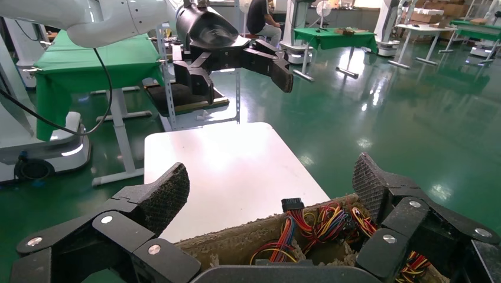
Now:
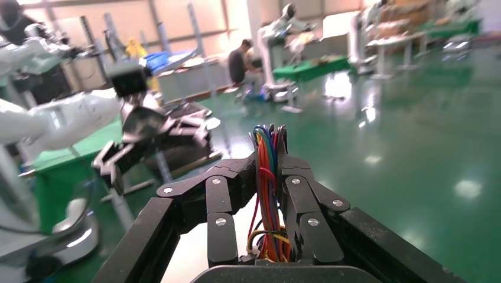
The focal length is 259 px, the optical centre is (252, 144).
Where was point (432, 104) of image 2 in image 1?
[439, 104]
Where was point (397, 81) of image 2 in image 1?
[411, 73]
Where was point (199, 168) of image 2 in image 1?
[202, 109]
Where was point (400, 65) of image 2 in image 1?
[420, 56]
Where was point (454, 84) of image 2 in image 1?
[465, 89]
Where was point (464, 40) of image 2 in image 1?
[493, 47]
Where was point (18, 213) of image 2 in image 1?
[13, 111]
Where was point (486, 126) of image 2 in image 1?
[483, 137]
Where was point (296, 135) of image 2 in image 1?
[301, 101]
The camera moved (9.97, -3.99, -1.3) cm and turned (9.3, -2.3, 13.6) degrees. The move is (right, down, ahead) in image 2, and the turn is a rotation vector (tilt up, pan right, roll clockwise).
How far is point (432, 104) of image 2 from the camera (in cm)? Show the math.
Same point in image 1: (439, 104)
Lens distortion: small
Without the rotation = (439, 104) rotated by (-9.3, 2.3, -13.6) degrees = (440, 101)
Shift in x = 440 - 432 = 8 px, too small to triangulate
Depth: about 353.4 cm
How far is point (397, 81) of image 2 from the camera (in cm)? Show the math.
Same point in image 1: (411, 73)
Lens distortion: small
Without the rotation = (411, 73) rotated by (-9.3, 2.3, -13.6) degrees = (402, 80)
Shift in x = 402 - 397 = 5 px, too small to triangulate
Depth: about 471.5 cm
